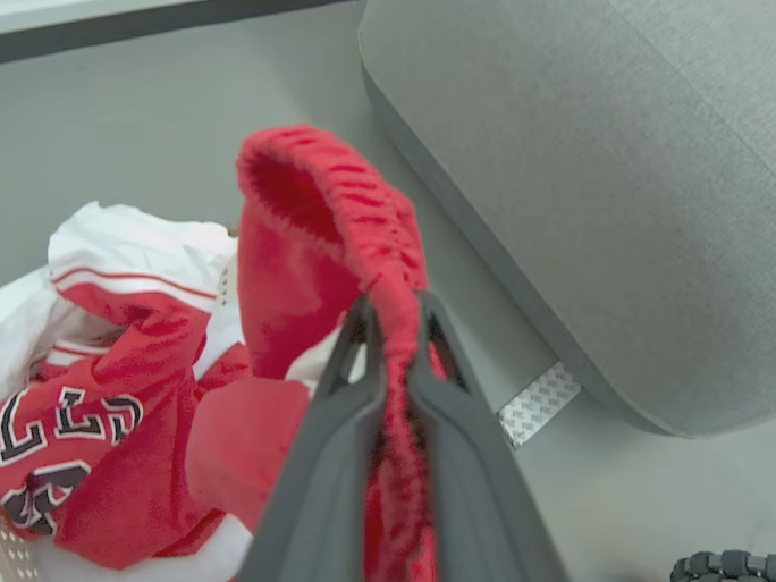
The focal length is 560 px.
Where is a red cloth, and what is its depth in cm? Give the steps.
Position in the image: (93, 426)
Opposite edges: (87, 558), (135, 278)
Apparent span = √((135 − 87)² + (558 − 278)²) = 284 px
Real span ≈ 18.3 cm
Depth = focal length × real span / apparent span = 560 × 18.3 / 284 = 36.1 cm
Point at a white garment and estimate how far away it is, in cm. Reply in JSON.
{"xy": [118, 250], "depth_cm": 35.0}
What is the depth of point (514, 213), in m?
0.53
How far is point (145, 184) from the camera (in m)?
0.60
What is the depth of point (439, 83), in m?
0.54
